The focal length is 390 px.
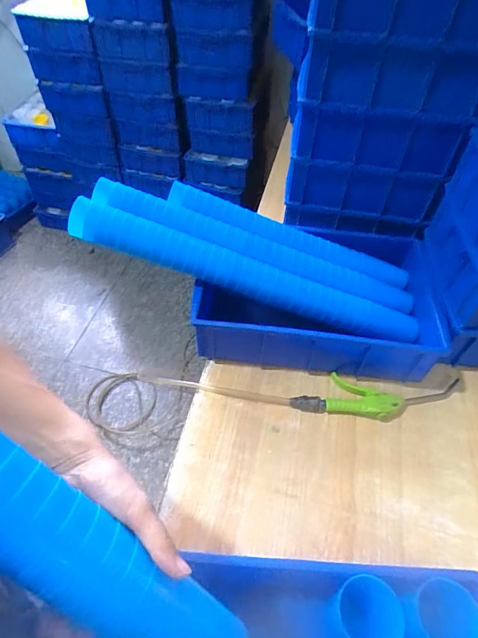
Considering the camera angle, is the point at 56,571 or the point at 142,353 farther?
the point at 142,353

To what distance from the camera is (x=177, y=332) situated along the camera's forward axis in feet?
5.28

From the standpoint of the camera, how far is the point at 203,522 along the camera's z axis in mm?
520

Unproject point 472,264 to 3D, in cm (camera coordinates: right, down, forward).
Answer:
(36.5, -8.5, 61.4)

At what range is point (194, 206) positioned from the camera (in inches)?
26.27

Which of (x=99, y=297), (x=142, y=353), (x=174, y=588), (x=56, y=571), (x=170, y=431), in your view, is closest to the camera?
(x=56, y=571)

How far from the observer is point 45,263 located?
1.81 metres

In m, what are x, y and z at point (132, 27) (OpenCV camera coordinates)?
(-0.320, -0.880, 1.185)

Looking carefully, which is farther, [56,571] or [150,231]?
[150,231]

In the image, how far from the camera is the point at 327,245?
0.75 m

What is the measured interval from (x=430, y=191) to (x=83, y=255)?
5.056 feet

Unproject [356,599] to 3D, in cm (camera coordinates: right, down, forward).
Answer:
(11.8, 28.0, 39.2)

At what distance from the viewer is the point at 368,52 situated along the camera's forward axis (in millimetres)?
611

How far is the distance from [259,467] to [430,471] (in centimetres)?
25.3

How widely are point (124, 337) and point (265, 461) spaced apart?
1144 millimetres

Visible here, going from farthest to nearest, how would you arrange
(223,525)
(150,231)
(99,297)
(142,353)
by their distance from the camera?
(99,297)
(142,353)
(150,231)
(223,525)

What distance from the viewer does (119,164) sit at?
1667 mm

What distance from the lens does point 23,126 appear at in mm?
1644

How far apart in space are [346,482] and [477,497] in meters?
0.18

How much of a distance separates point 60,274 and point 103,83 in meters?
0.83

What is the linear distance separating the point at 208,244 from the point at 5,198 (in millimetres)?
1684

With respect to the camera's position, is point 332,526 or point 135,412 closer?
point 332,526

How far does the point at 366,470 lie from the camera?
1.893 ft
